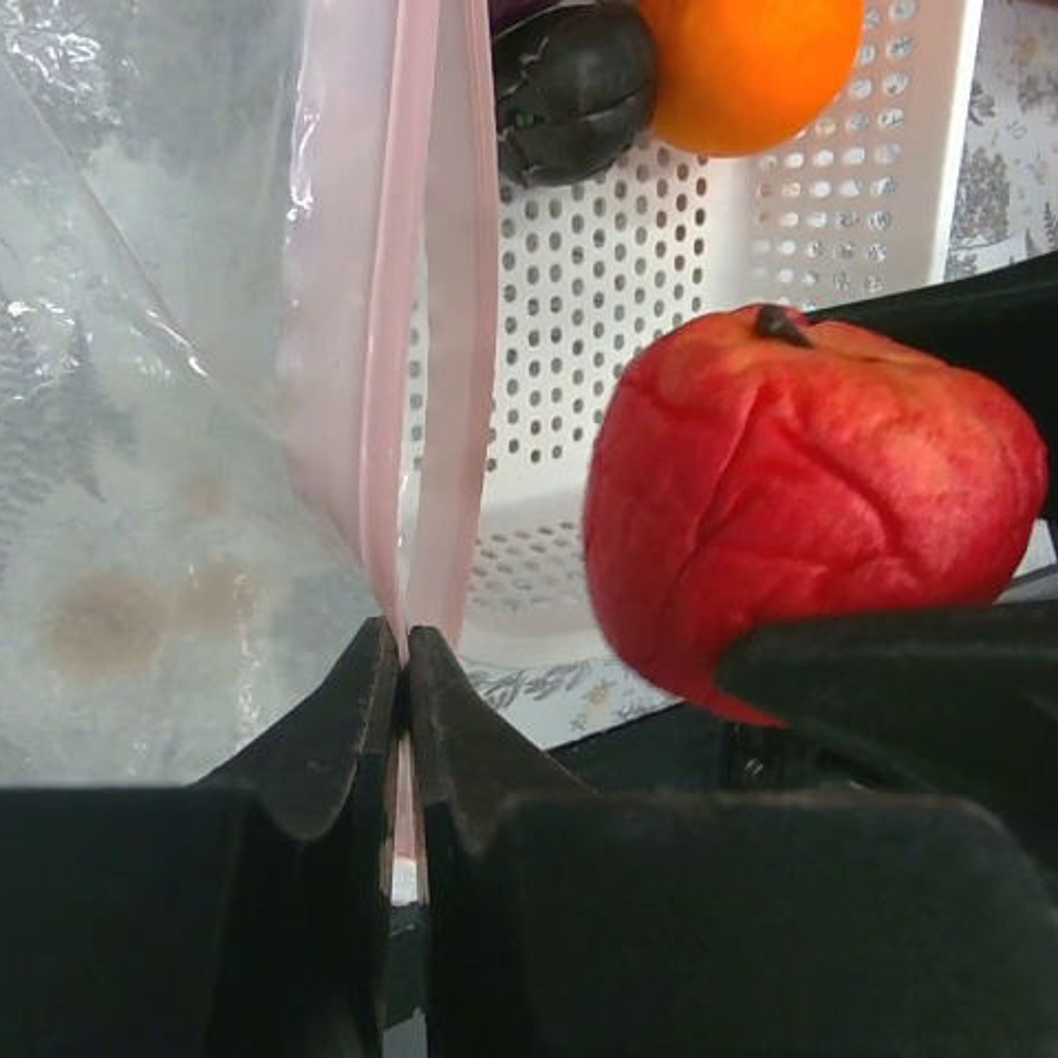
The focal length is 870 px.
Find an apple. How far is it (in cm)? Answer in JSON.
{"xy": [792, 468], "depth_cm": 11.4}
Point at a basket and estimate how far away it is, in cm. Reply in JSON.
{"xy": [832, 219], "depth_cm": 33.6}
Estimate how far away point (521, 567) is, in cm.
32.1
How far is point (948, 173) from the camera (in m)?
0.30
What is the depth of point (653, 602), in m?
0.13
